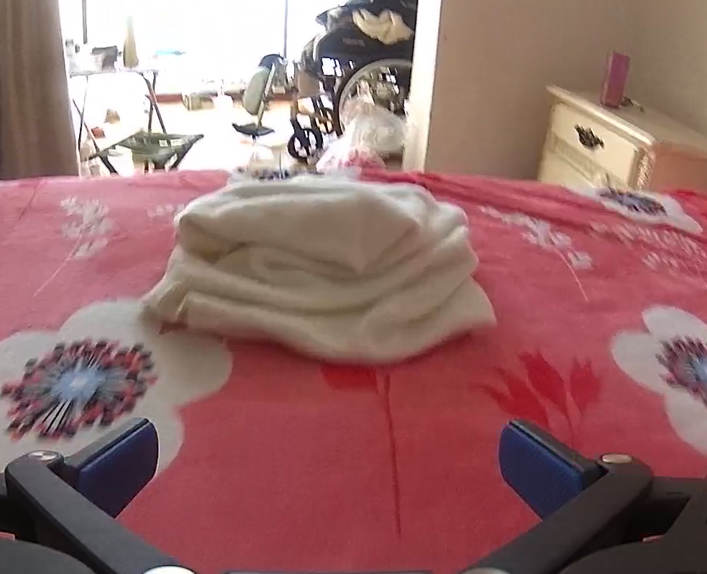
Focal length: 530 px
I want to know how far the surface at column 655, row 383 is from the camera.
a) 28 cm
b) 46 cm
b
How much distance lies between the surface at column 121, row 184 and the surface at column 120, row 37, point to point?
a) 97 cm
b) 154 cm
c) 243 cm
b
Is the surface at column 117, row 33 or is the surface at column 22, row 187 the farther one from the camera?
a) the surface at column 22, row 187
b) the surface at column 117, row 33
b
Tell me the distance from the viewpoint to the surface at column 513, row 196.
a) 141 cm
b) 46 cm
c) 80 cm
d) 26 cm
c
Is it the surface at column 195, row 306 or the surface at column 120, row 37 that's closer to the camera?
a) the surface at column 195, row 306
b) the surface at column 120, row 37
a
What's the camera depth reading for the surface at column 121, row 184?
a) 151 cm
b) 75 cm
b
